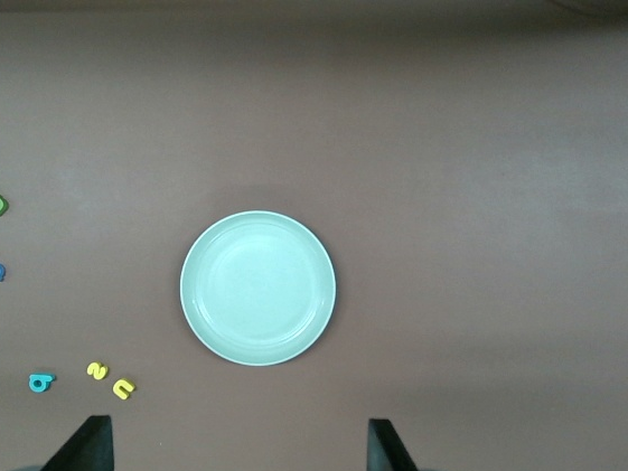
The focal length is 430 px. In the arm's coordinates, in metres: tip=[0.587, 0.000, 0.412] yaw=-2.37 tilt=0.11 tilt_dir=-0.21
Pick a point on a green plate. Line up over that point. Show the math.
Green plate: at (258, 288)
Where the gripper would land: (280, 306)
Error right in the image ≈ -0.029 m
Error up in the image ≈ 0.025 m
Image right, in the arm's axes = (cos(yaw), sin(yaw)) = (cos(-2.37), sin(-2.37)) = (-0.717, -0.697)
Image up, in the arm's axes = (-sin(yaw), cos(yaw)) = (0.697, -0.717)
Move = error right × image right + error up × image up = -0.029 × (-0.717, -0.697) + 0.025 × (0.697, -0.717) = (0.038, 0.002) m
New position = tip + move = (0.587, 0.000) + (0.038, 0.002) = (0.625, 0.002) m
Distance to move = √(0.038² + 0.002²) = 0.038 m
Already lined up (within 0.02 m)? 0.038 ≥ 0.02, so no
